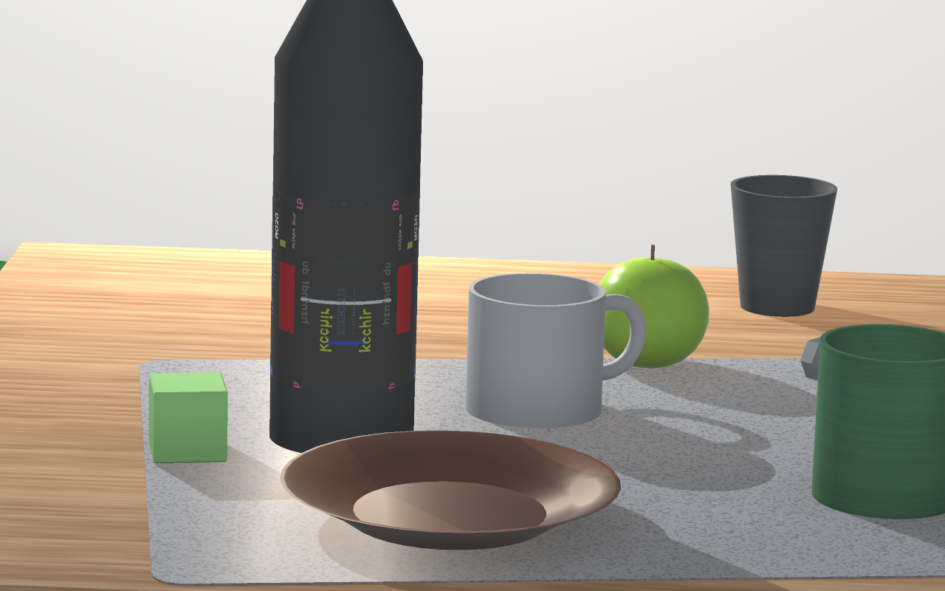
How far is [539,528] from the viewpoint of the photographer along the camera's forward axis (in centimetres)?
176.8

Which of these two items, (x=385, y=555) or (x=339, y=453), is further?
(x=339, y=453)

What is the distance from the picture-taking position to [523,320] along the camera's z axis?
2008 millimetres

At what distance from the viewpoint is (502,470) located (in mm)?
1904

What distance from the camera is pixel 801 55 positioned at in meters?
5.419

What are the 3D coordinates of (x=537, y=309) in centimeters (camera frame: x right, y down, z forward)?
(4.0, 0.8, 200.5)

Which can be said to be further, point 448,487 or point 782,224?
point 782,224

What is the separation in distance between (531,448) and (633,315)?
7.63 inches

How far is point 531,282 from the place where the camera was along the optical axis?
2086mm

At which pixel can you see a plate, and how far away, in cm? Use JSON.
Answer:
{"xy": [450, 487], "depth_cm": 188.9}

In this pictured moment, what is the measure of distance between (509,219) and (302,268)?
3.730 metres

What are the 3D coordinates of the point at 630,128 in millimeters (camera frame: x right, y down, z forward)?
(267, -283, 5546)

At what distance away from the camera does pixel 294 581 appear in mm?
1735

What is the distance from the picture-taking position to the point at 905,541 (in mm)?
1828

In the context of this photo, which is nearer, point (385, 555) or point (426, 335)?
point (385, 555)

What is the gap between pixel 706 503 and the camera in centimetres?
188.6

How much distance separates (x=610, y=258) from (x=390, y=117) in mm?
3710

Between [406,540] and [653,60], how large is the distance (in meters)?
3.773
